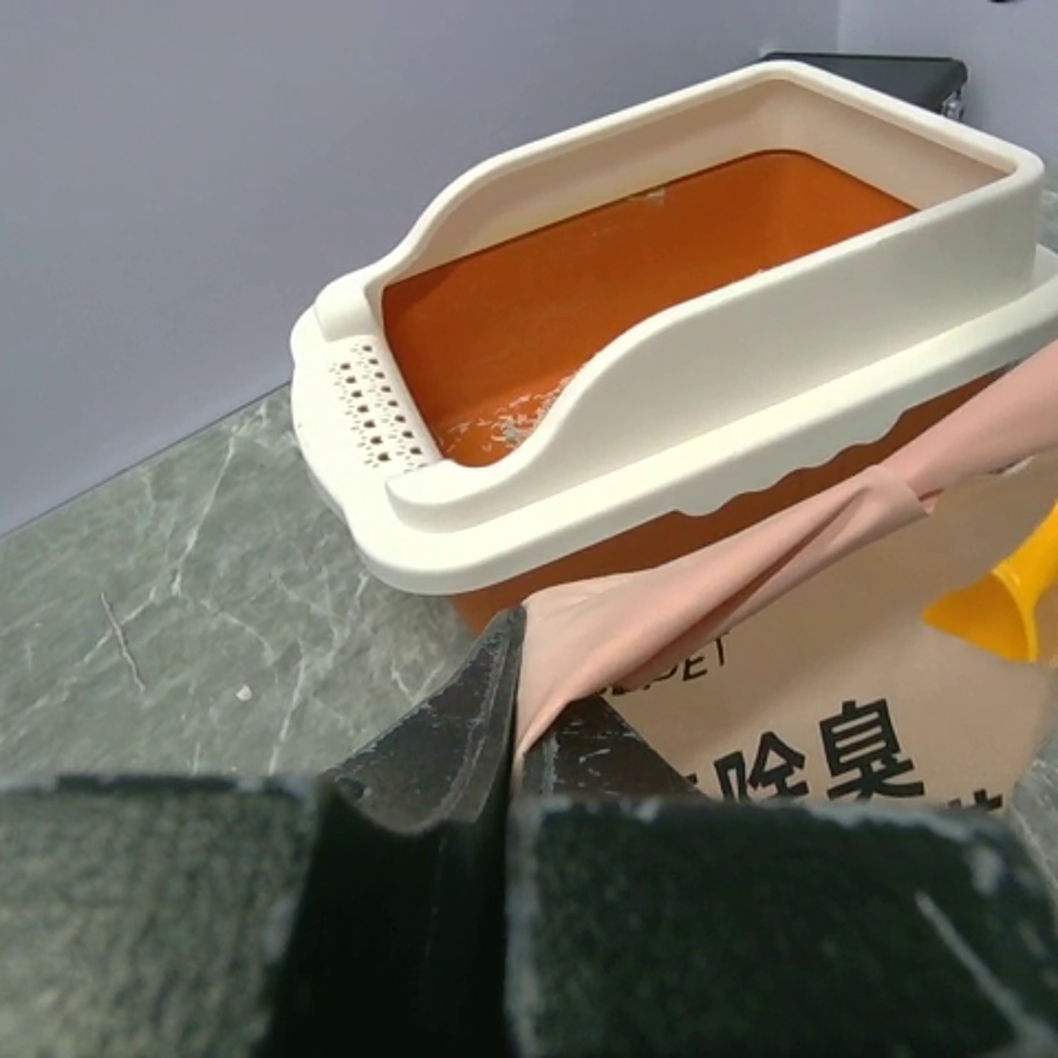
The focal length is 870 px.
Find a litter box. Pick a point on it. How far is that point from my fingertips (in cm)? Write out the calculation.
Where the fingertips would meet: at (535, 637), depth: about 14.9 cm
Litter box: at (684, 309), depth: about 35.9 cm
Forward = object depth - fingertip depth = 35.9 - 14.9 = 21.0 cm
Right of the fingertips: about 5.3 cm
Down from the fingertips: about -11.1 cm
Distance = sqrt(forward^2 + right^2 + down^2) = sqrt(21.0^2 + 5.3^2 + (-11.1)^2) = 24.3 cm
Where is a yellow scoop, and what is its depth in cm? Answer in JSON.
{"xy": [992, 616], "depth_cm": 17.8}
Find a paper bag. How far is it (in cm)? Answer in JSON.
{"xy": [772, 660], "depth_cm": 15.8}
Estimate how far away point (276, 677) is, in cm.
48.2
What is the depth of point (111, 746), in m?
0.469
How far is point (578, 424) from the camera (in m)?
0.366
